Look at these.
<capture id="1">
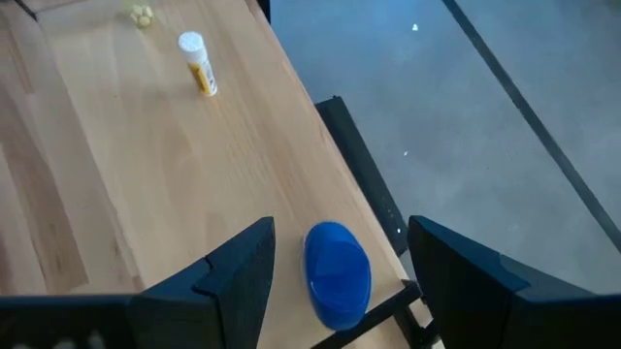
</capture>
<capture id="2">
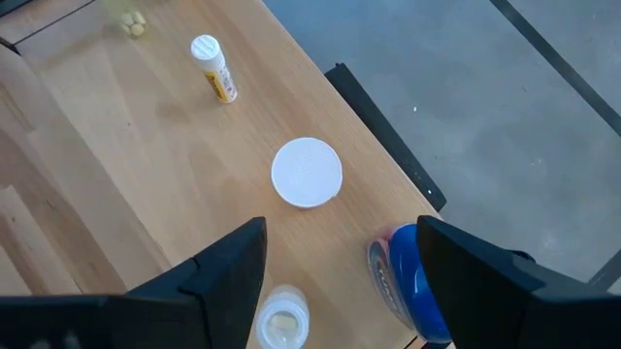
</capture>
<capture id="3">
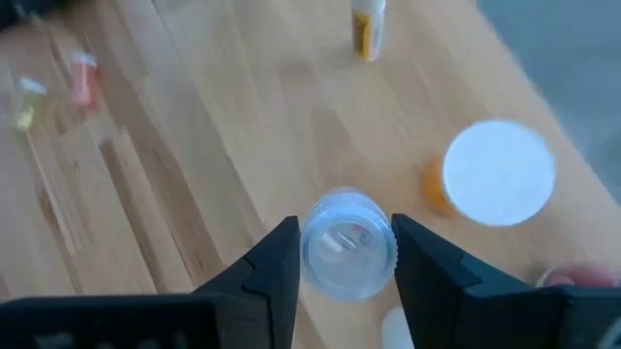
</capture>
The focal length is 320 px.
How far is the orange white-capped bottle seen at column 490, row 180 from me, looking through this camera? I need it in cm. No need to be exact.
13

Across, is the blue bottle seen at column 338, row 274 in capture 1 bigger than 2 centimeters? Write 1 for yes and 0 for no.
1

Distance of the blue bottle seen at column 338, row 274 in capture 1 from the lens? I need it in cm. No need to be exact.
19

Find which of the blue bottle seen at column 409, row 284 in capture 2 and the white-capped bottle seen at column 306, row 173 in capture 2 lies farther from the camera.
white-capped bottle

